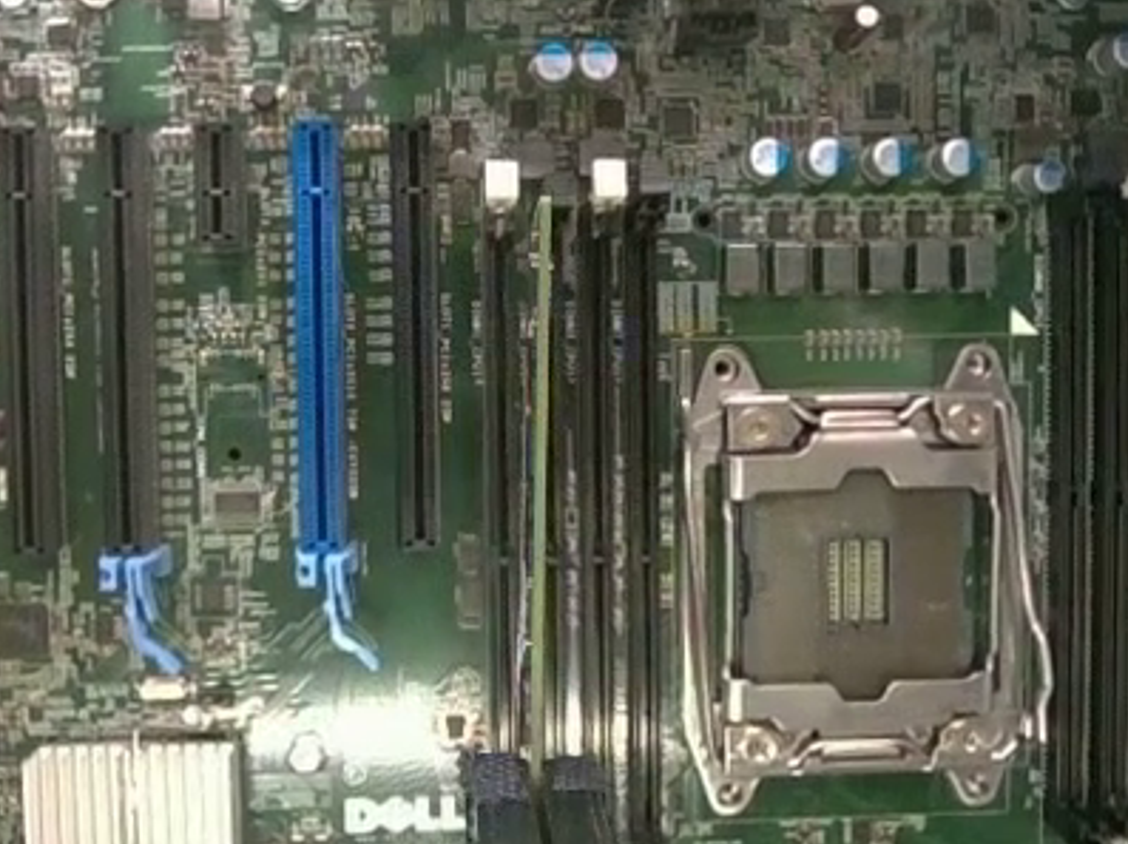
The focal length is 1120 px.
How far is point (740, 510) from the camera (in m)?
0.24
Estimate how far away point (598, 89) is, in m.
0.24
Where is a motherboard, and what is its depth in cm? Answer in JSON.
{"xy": [558, 339], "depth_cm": 24.3}
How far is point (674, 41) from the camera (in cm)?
24.3
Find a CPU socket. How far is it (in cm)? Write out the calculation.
Pixel: (862, 623)
Edges: (854, 393), (871, 770)
Size in the image = √((871 - 854)² + (770 - 393)²) = 377 px
True size ≈ 8.3 cm
Distance from the camera = focal length · true size / size in the image = 1120 · 8.3 / 377 = 24.7 cm
